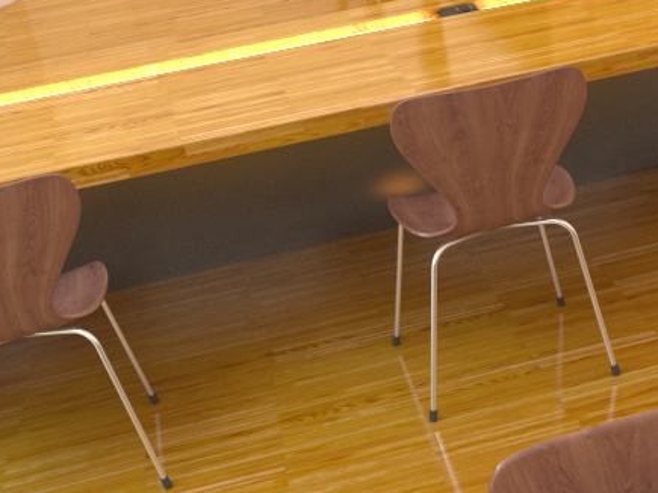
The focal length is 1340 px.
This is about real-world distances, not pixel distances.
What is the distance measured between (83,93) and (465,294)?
101cm

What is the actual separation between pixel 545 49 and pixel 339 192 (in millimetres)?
877

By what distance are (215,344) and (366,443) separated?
0.65 meters

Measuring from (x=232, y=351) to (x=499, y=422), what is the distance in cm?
77

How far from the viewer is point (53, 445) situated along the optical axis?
9.76 feet

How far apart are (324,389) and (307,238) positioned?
0.78 metres

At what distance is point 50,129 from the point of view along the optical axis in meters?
2.99

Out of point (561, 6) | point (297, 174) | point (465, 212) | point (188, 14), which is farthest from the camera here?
point (188, 14)

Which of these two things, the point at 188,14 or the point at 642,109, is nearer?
the point at 642,109

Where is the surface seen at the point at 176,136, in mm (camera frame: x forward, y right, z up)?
(2819, -308, 220)

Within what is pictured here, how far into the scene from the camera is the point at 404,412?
285cm

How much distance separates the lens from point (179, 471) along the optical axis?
9.16 ft

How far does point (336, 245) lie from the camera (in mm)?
3684

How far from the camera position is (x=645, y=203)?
3.60 m

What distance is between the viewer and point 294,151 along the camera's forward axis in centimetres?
359

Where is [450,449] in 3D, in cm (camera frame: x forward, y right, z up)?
(268, 24, -41)

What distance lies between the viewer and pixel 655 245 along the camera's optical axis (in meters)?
3.36

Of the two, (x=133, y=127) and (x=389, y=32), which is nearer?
(x=133, y=127)

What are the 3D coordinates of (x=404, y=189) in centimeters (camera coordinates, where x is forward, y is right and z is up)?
(369, 21, 15)

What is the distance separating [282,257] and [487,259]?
58 cm

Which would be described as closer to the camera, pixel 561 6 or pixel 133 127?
pixel 133 127

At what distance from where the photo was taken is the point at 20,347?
3.44m

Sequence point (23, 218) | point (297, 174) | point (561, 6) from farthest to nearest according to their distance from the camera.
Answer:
point (297, 174), point (561, 6), point (23, 218)
